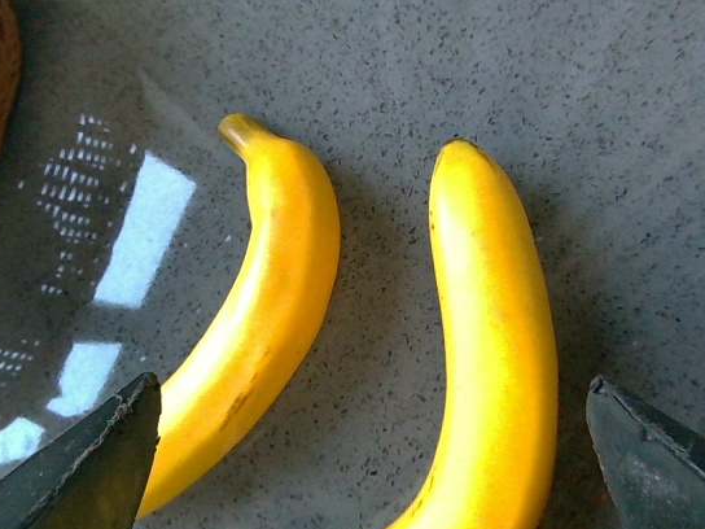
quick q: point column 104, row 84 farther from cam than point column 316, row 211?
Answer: Yes.
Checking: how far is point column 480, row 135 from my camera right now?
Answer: Close to 22.9 centimetres.
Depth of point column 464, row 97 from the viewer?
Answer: It's about 23.3 centimetres away.
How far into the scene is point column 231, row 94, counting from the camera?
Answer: Approximately 25.6 centimetres.
